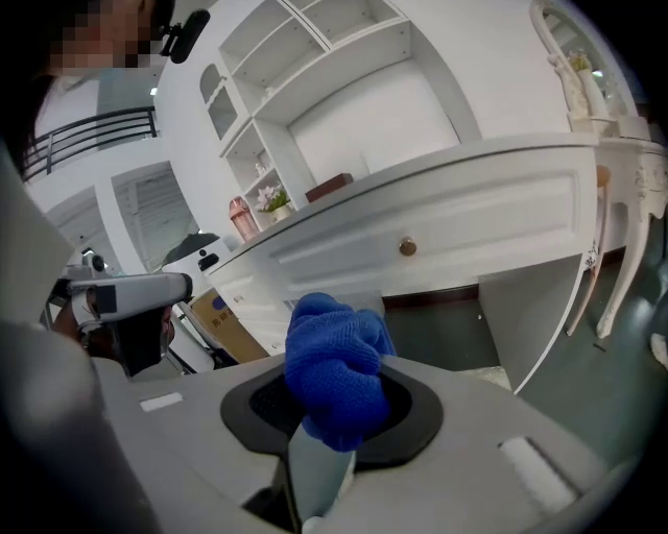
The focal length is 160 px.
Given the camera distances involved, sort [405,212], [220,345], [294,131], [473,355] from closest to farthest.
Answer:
[405,212], [473,355], [294,131], [220,345]

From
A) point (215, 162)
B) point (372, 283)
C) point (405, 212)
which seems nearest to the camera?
point (405, 212)

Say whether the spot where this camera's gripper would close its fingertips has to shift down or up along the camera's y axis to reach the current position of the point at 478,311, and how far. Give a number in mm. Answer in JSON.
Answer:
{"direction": "down", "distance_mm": 165}

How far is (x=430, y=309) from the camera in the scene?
0.84 metres

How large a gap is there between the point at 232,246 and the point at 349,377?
1617 mm

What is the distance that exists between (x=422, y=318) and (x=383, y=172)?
893 millimetres

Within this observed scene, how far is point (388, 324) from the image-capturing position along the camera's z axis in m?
0.91

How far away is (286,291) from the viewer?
0.34 m

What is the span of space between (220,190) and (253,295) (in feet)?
3.86

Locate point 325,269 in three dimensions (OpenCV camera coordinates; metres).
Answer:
(-0.017, -0.001, 0.262)

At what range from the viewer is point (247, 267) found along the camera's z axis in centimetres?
35.5

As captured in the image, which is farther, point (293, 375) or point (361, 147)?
point (361, 147)

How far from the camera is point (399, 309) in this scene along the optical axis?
0.97 meters

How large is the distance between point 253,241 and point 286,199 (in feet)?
1.60

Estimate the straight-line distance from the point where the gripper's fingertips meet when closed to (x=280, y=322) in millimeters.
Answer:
381

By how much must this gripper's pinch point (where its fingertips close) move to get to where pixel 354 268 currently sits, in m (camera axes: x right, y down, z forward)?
(0.036, -0.056, 0.132)

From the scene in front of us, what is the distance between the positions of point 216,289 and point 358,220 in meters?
0.63

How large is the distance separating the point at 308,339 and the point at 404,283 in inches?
7.15

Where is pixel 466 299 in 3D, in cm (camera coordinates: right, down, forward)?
(75.4, 17.1, 75.0)

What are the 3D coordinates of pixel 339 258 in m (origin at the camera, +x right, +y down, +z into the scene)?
(0.007, -0.018, 0.238)

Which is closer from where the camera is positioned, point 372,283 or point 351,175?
point 372,283

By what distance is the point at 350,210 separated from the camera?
0.632 ft

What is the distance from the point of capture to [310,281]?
0.957 feet

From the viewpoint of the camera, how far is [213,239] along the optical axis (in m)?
1.04

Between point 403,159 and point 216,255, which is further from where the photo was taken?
point 216,255

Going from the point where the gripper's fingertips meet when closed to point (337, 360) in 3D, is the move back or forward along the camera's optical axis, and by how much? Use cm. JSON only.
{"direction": "back", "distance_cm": 4.0}

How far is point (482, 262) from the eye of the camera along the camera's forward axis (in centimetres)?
15.5
